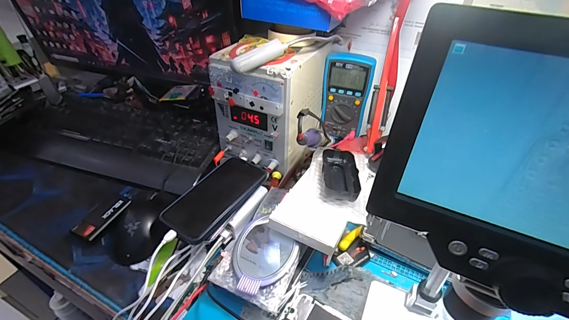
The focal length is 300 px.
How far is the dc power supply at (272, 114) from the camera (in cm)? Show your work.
Edge pixels: (263, 40), (263, 166)
Actual span across the view ≈ 23.0 cm
Apparent span = 166 − 40 = 126 px
Depth = focal length × actual span ÷ apparent span = 300 × 23.0 ÷ 126 = 54.8 cm
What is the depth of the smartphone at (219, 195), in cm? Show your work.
Edge pixels: (178, 236), (252, 163)
Actual span across the view ≈ 15.9 cm
Apparent span = √((252 − 178)² + (236 − 163)²) = 104 px
Depth = focal length × actual span ÷ apparent span = 300 × 15.9 ÷ 104 = 45.9 cm
